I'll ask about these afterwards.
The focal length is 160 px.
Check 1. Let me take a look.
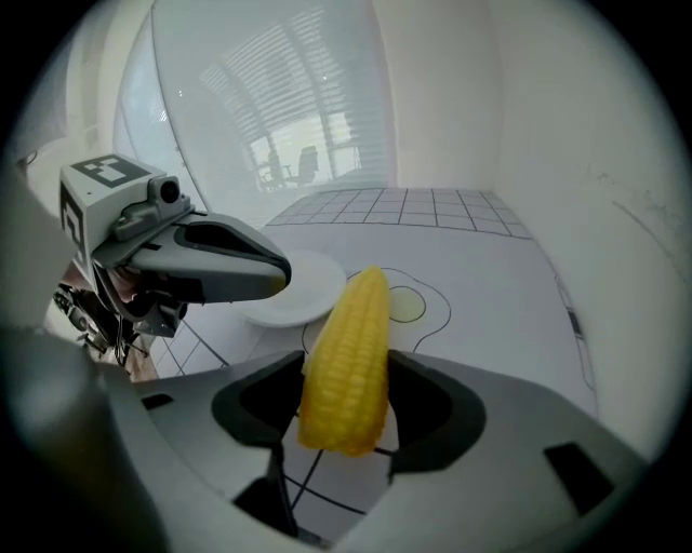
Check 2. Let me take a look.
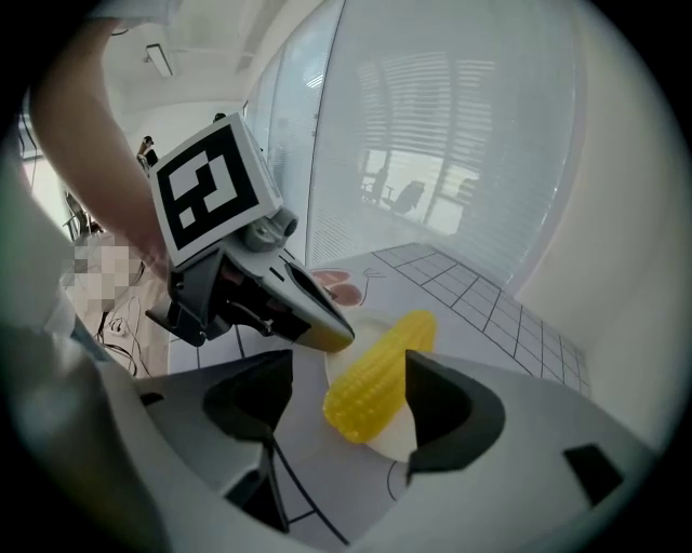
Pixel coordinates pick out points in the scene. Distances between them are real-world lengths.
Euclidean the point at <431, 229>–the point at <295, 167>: 106.8 centimeters
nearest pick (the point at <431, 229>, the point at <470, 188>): the point at <470, 188>
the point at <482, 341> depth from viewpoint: 19.0 centimeters
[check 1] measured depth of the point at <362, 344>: 8.8 centimeters
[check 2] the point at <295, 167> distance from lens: 104.9 centimeters
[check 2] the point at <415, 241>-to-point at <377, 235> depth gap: 12.8 centimeters
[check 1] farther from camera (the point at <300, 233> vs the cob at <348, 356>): the point at <300, 233>
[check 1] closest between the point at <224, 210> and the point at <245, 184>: the point at <245, 184>
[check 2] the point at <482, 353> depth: 17.3 centimeters
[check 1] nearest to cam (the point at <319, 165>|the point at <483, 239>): the point at <483, 239>
